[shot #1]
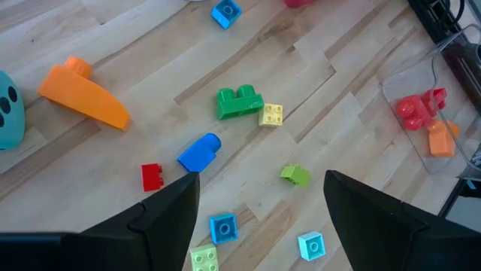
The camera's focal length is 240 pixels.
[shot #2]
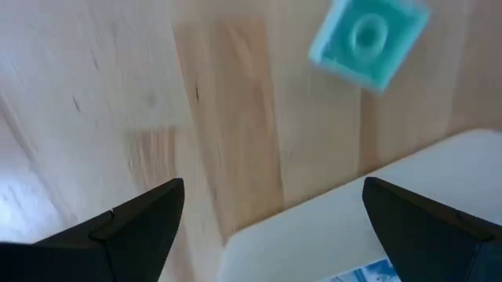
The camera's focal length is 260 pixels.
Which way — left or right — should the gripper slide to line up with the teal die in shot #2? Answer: right
